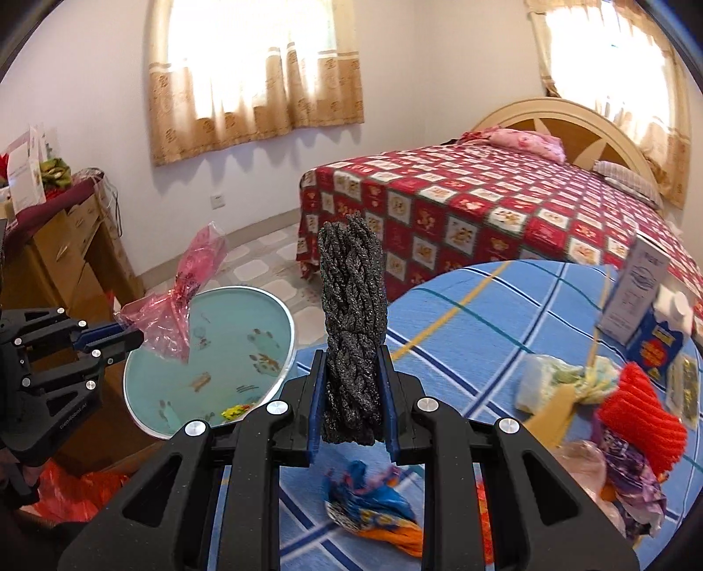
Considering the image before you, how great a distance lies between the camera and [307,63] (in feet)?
4.399

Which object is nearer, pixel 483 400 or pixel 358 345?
pixel 358 345

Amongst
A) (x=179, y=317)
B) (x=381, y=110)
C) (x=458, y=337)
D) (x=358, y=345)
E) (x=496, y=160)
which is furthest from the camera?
(x=381, y=110)

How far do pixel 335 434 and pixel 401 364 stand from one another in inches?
4.95

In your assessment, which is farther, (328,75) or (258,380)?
(328,75)

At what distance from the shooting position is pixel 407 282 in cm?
82.3

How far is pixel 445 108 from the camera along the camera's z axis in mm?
2169

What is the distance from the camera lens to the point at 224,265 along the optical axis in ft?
5.139

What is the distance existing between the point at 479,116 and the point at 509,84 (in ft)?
1.560

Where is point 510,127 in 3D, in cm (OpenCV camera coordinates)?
(143.5, -141.3, 175.3)

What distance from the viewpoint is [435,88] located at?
211.7 centimetres

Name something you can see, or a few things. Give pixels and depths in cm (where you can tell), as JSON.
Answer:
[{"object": "wooden cabinet", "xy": [66, 254]}, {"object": "pink wrapper", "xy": [175, 302], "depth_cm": 18.5}, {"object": "blue checked cloth", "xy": [483, 316], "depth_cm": 25.3}, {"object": "white carton", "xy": [633, 289]}, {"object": "bin", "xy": [145, 408], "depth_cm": 22.0}]

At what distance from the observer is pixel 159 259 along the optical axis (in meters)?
1.415

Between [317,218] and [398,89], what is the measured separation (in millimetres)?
1892

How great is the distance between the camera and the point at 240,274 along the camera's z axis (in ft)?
4.839

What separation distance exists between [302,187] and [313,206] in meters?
0.111

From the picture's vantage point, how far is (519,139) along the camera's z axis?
1.445m

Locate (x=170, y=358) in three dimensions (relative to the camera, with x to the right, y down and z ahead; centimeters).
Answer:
(-12.9, 5.1, 16.2)
